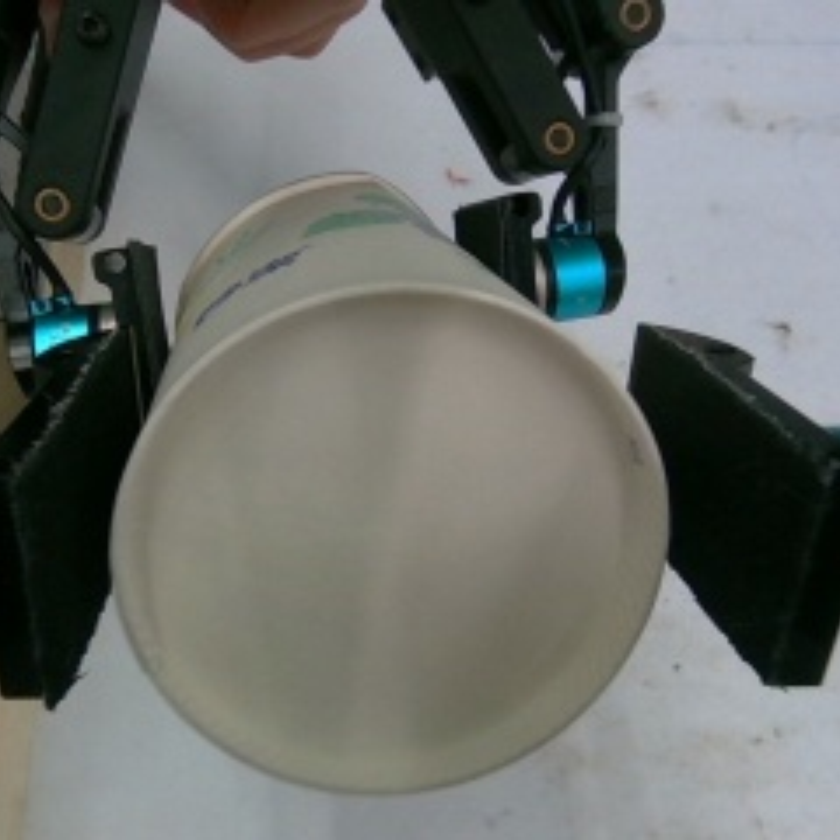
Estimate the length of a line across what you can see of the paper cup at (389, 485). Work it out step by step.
Physical size ≈ 5.5 cm
Edges: (191, 718), (536, 313)
Apparent size = √((536 - 191)² + (718 - 313)²) = 532 px
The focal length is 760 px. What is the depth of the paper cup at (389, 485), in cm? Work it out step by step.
Depth = focal length × physical size / apparent size = 760 × 5.5 / 532 = 7.9 cm
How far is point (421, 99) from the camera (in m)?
0.336
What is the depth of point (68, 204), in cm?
11.8
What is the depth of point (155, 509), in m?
0.076
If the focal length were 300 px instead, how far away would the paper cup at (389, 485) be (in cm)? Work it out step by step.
Depth = focal length × physical size / apparent size = 300 × 5.5 / 532 = 3.1 cm
